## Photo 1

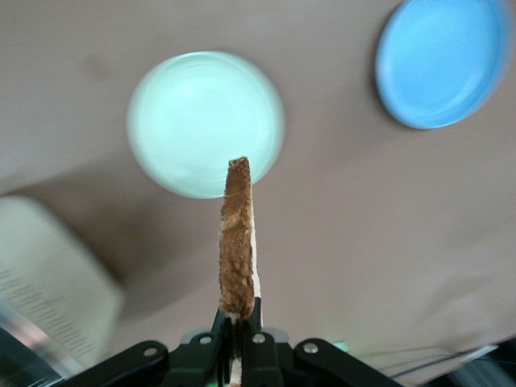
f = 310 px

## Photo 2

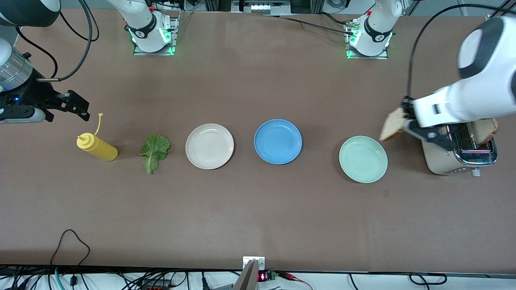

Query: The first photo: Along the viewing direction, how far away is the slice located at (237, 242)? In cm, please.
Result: Roughly 13.6 cm from the viewpoint.
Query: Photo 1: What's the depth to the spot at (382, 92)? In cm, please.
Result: Its depth is about 46.9 cm.
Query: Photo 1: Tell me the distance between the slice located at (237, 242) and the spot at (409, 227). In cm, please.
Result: Best guess: 52.5 cm.
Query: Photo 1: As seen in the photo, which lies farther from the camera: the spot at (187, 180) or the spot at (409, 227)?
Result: The spot at (409, 227), it's more distant.
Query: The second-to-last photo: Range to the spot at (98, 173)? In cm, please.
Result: Looks like 45.2 cm.
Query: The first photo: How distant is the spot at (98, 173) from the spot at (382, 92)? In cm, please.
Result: 43.8 cm
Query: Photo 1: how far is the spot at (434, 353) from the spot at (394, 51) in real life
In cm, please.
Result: It's about 66.0 cm.
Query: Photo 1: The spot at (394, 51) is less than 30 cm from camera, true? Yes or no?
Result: No
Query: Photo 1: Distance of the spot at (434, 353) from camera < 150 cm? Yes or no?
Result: Yes
